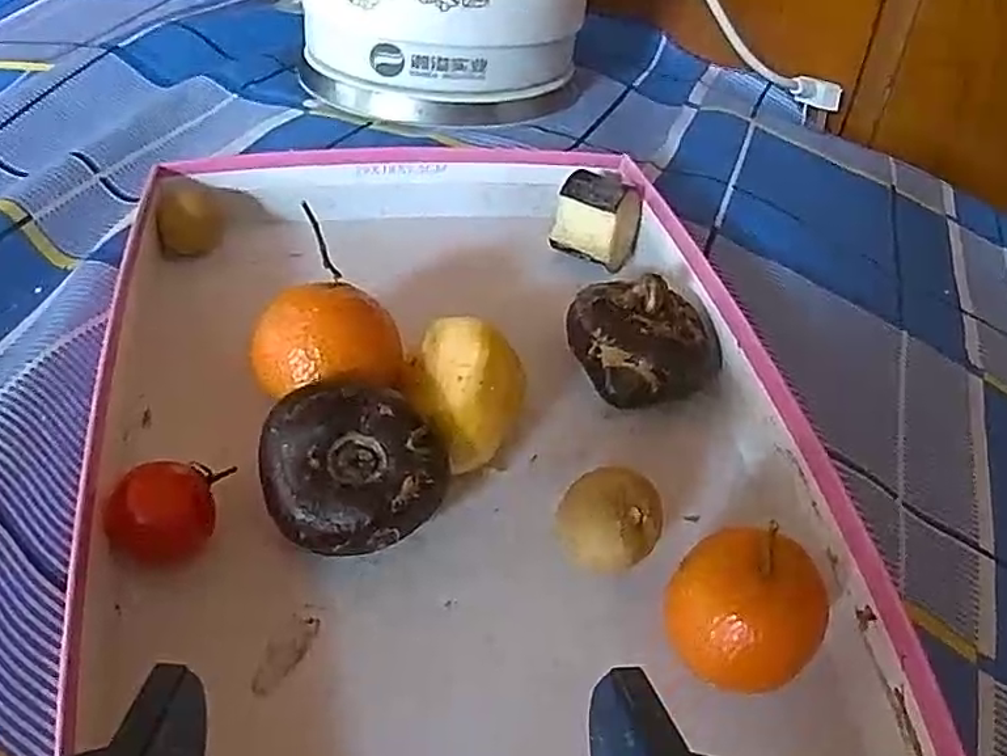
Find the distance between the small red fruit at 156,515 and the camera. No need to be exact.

184 mm

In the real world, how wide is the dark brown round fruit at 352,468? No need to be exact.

46 mm

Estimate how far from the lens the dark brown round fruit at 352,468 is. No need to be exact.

190 mm

